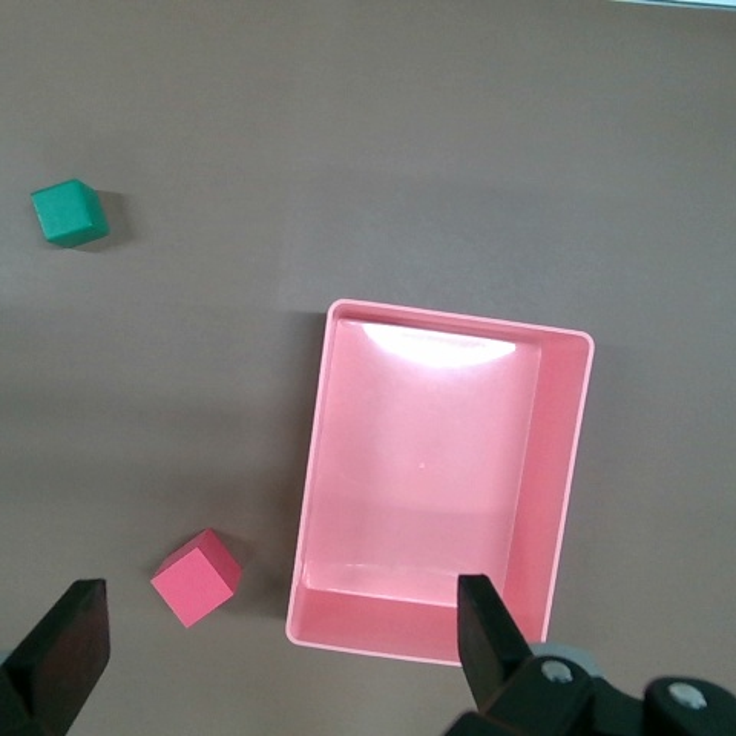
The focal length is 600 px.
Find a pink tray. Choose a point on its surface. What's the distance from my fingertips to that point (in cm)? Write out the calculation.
Where the fingertips would meet: at (283, 586), depth ≈ 16.4 cm
Pink tray: at (446, 425), depth ≈ 62.9 cm
Forward = object depth − fingertip depth = 62.9 − 16.4 = 46.5 cm
Right of the fingertips ≈ 14.3 cm
Down from the fingertips ≈ -0.1 cm
Total distance = √(forward² + right² + down²) = √(46.5² + 14.3² + (-0.1)²) = 48.6 cm
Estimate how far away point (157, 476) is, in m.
0.64
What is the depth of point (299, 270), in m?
0.62
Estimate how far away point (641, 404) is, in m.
0.63
